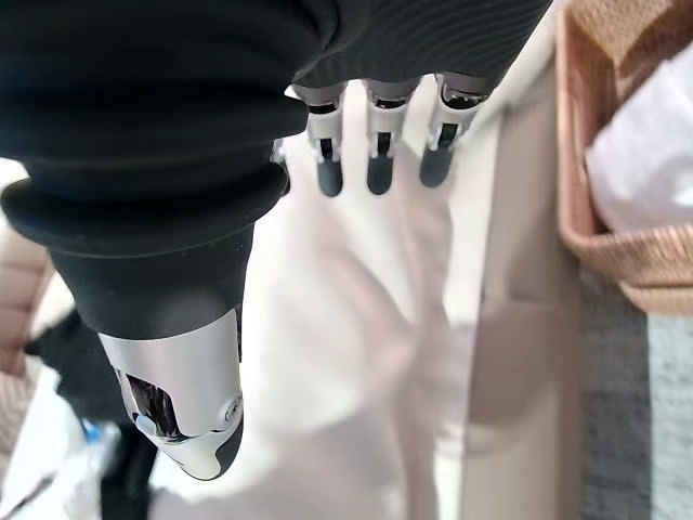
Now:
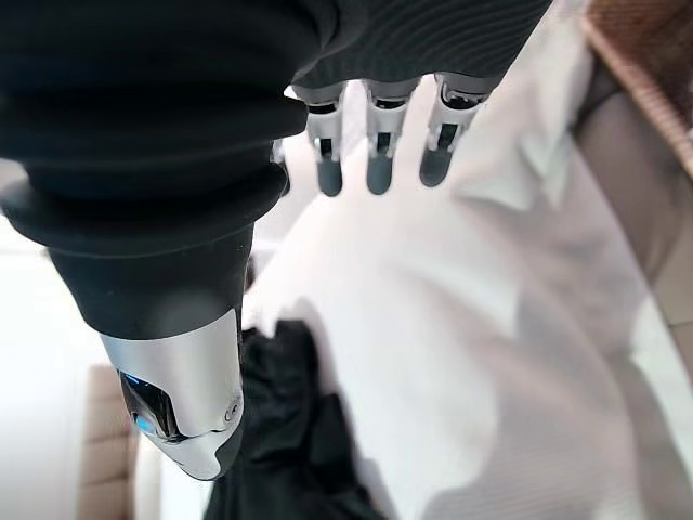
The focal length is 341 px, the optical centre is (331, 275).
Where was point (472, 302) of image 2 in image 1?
[349, 219]
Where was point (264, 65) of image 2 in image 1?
on the gripper
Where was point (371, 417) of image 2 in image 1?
hidden
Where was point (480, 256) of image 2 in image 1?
hidden
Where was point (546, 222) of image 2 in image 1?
[448, 187]
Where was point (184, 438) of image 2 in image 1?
on the gripper
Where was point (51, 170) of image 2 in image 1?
on the gripper
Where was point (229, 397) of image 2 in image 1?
on the gripper
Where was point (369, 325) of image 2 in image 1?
hidden
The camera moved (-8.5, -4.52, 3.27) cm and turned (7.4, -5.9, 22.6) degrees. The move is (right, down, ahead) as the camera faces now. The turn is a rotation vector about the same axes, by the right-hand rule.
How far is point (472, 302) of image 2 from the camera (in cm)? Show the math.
Match in image 1: (349, 219)
Lens distortion: small
Without the rotation = (349, 219) rotated by (-7.4, 5.9, -22.6) degrees = (369, 253)
Disparity in x = 369 - 472 = -103 px
Pixels from centre = 369 - 331 = 38 px
Depth = (focal length * move right - pixels from centre * move ahead) / disparity = (341 * (-8.5) - 38 * 3.27) / (-103) = (-2898.5 - 124.26) / (-103) = -3022.76 / (-103) = 29.3 cm
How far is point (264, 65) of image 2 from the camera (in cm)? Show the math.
Match in image 1: it moves with the camera, so can't triangulate
Estimated depth ≈ 5.4 cm
